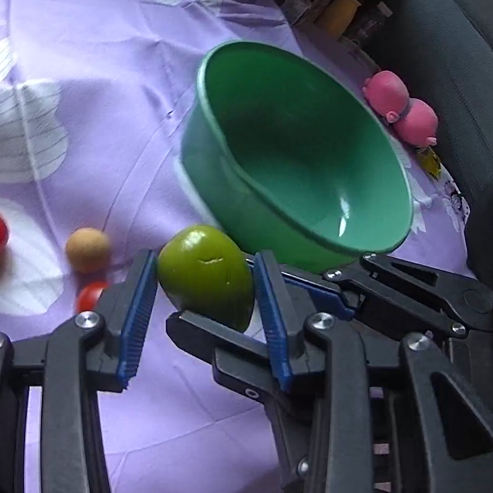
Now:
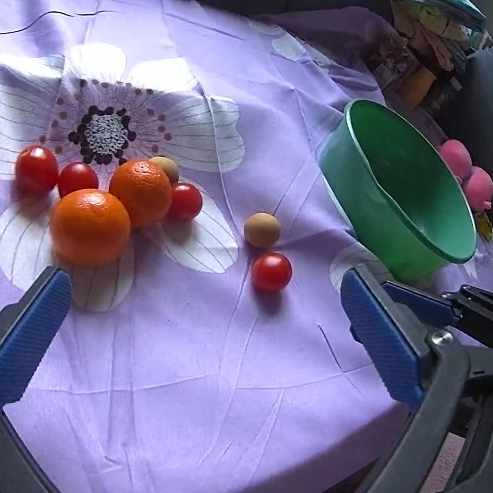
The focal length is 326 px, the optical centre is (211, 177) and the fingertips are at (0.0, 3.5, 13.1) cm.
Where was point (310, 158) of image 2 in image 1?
[156, 136]
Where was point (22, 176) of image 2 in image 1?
out of view
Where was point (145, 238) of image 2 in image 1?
out of view
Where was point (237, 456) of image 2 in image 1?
out of view
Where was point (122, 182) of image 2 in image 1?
out of view
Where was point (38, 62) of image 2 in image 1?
out of view
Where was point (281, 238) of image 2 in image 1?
[116, 256]
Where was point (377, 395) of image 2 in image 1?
[261, 445]
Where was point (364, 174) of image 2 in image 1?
[219, 153]
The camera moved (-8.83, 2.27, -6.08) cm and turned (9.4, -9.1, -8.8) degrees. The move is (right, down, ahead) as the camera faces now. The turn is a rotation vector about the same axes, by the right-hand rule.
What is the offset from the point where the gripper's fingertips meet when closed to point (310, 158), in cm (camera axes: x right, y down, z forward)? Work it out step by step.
Match in image 1: (156, 136)
Lens distortion: small
With the camera's turn undone = (156, 136) rotated by (-9.4, 9.1, 8.8) degrees = (211, 186)
Parallax in x = 211 − 310 = -99 px
Pixels from centre = 211 − 211 = 0 px
Depth = (focal length × move right − pixels from centre × move ahead) ÷ parallax = (326 × (-8.83) − 0 × (-6.08)) ÷ (-99) = (-2878.58 − 0) ÷ (-99) = -2878.58 ÷ (-99) = 29.1 cm
Right of the camera ≈ 9.1 cm
Down from the camera ≈ -1.7 cm
From the fingertips = (right, down, depth) − fingertips = (9.1, -1.7, 29.1) − (0.0, 3.5, 13.1) = (9.1, -5.2, 16.0) cm
Would the fingertips close on that exact spot? no
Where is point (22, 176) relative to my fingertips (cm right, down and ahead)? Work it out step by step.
Match in image 1: out of view, so can't triangulate
Depth ≈ 17.3 cm
Right of the camera ≈ -11.4 cm
Down from the camera ≈ -0.1 cm
From the fingertips = (right, down, depth) − fingertips = (-11.4, -0.1, 17.3) − (0.0, 3.5, 13.1) = (-11.4, -3.6, 4.2) cm
Would the fingertips close on that exact spot? no
